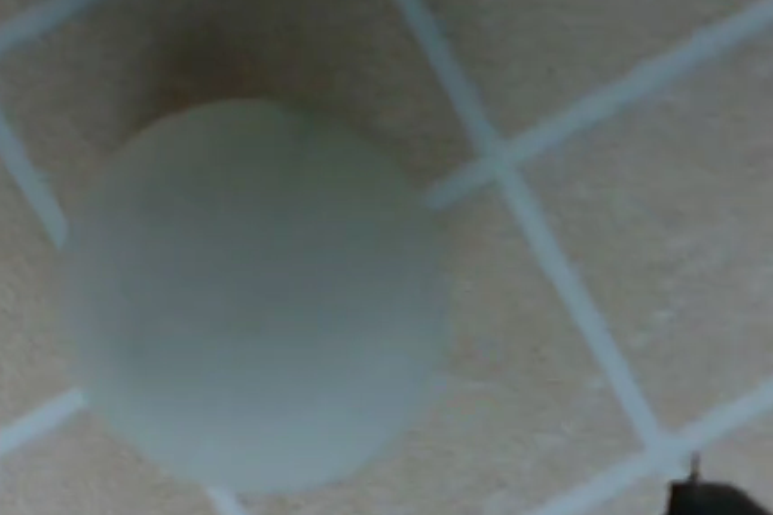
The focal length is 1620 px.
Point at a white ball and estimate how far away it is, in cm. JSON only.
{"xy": [253, 246], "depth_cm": 16.1}
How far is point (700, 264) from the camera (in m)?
0.188
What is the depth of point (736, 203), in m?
0.187
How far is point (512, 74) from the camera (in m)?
0.183
